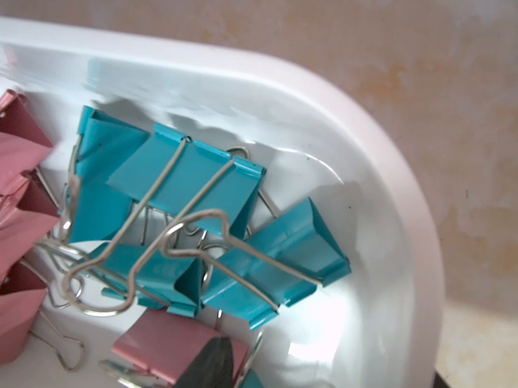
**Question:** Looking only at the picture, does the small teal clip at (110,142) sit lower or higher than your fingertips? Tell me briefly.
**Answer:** In the picture, the small teal clip at (110,142) appears higher than the fingertips.

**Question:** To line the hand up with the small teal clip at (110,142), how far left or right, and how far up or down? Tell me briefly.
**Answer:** Translate 8.5 centimeters left and 4.8 centimeters up.

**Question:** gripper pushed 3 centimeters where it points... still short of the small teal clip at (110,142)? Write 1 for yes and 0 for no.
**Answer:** 1

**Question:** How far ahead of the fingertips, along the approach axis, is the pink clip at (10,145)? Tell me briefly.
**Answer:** About 7.3 centimeters, forward only.

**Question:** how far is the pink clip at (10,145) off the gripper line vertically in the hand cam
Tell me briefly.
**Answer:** It's 4.3 centimeters up.

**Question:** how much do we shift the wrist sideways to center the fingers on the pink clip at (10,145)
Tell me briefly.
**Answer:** Should be 14.2 centimeters left.

